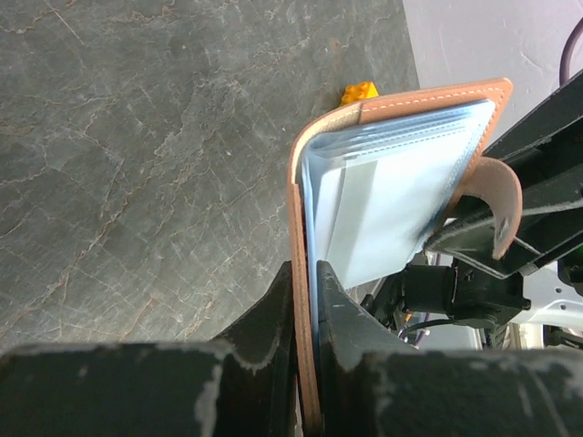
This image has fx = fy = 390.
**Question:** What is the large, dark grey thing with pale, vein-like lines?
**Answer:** A stone-like surface

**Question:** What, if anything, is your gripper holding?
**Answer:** You're holding a tan-edged item with clear plastic sleeves, which looks like a card holder.

**Question:** distance from the spot at (159,312) to the card holder at (296,209)?
**Answer:** The distance is about 6.5 inches.

**Question:** I'd like the distance from the camera to the spot at (54,200).
**Answer:** It's 7.8 inches away.

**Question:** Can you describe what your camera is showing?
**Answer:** A tan-edged item with clear plastic sleeves is held up close to the camera by black gripper parts, above a dark grey, stone-like surface with a small yellow object on it.

**Question:** Compute the depth of the card holder at (296,209) in camera coordinates.
**Answer:** Roughly 4.3 inches from the viewpoint.

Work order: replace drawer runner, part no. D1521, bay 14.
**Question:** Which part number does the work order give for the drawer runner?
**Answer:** The part number given for the drawer runner is D1521.

